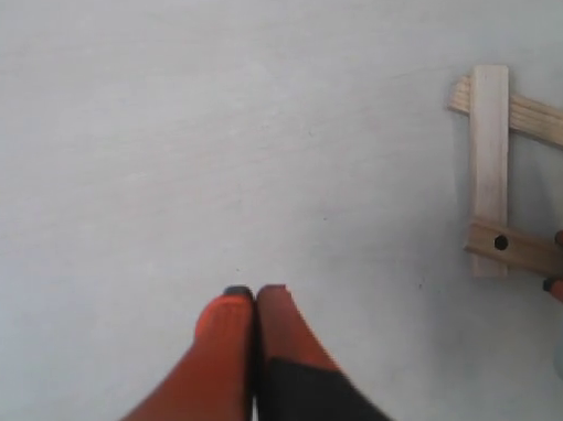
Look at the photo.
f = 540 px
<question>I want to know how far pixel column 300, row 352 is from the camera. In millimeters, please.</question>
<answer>89 mm.</answer>
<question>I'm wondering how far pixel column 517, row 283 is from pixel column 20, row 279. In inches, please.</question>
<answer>Looks like 9.9 in.</answer>
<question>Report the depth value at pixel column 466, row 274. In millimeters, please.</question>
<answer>Depth: 297 mm.</answer>
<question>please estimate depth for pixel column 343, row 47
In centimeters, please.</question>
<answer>That's 28.9 cm.</answer>
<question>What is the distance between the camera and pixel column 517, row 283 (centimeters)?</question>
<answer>About 30.5 cm.</answer>
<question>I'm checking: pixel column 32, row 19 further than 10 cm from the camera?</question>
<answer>Yes.</answer>
